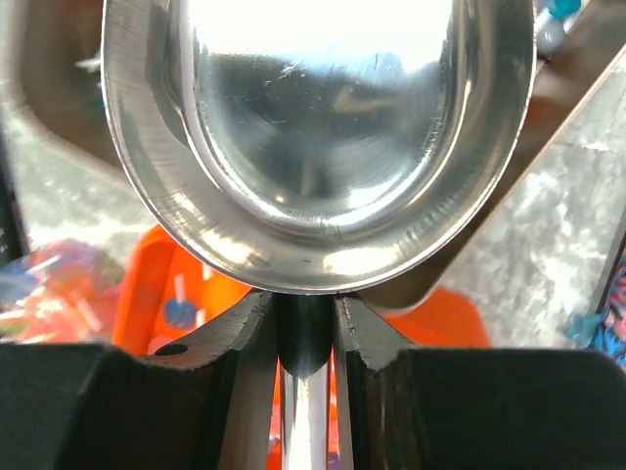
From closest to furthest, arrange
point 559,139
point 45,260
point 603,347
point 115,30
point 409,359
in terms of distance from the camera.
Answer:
point 409,359, point 115,30, point 559,139, point 603,347, point 45,260

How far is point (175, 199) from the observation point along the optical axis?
119 millimetres

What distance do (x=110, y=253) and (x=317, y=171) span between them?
17.6 cm

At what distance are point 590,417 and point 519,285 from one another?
20.0 cm

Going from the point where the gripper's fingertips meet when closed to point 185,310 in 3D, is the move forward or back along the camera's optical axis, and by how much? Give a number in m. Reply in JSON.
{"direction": "forward", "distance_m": 0.092}

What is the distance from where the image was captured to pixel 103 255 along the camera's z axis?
240mm

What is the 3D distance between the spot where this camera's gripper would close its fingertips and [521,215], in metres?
0.12

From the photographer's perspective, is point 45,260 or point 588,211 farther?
point 45,260

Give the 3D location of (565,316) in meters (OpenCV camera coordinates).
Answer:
(0.137, 0.046, 0.212)

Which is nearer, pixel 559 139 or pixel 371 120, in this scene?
pixel 371 120

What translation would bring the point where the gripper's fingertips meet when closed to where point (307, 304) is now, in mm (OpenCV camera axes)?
(1, 4, -29)

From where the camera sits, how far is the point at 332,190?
0.13 meters

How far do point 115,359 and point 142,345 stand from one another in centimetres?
23.3

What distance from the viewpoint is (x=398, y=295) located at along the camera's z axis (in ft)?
0.53

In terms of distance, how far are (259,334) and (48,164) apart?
0.20m

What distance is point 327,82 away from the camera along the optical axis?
0.413ft

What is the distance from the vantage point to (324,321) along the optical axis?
0.12 m

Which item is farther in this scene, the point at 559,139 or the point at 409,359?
the point at 559,139

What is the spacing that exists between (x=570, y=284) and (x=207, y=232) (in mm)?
191

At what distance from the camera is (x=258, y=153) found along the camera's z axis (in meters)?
0.13

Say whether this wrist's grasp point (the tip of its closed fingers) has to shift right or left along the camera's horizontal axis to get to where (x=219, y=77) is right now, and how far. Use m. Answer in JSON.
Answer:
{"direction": "left", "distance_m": 0.028}

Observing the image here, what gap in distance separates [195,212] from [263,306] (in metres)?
0.04

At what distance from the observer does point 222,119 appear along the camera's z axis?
0.13m

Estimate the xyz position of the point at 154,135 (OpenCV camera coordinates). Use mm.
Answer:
(-52, -30, 119)

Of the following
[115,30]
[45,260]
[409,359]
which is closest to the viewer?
[409,359]

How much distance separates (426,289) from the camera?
0.511 feet

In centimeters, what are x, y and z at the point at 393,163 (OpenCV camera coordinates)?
(2.4, -2.3, 12.7)
